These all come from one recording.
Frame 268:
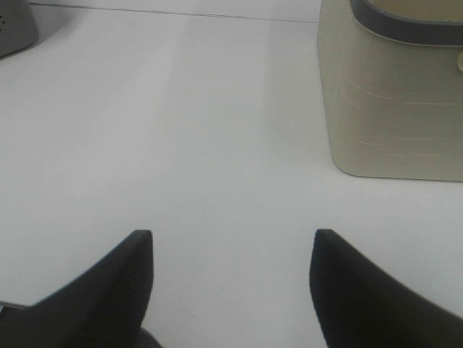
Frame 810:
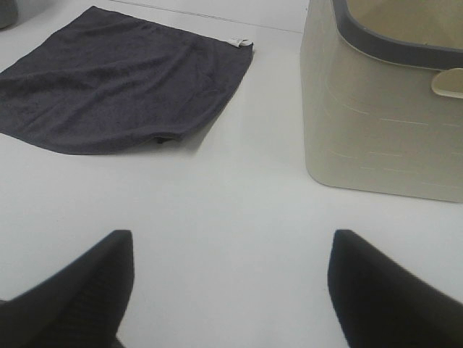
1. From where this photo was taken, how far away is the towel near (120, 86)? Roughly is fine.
54 cm
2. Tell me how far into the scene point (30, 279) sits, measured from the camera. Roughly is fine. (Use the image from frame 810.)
35 cm
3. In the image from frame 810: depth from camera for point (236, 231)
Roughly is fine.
40 cm
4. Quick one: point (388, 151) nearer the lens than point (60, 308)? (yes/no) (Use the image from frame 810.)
No
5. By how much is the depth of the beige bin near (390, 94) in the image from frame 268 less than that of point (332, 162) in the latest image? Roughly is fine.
8 cm
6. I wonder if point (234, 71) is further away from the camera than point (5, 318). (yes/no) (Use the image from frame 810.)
Yes
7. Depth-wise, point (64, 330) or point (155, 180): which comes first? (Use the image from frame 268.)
Point (64, 330)
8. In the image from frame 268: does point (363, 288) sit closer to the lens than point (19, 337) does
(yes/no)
No
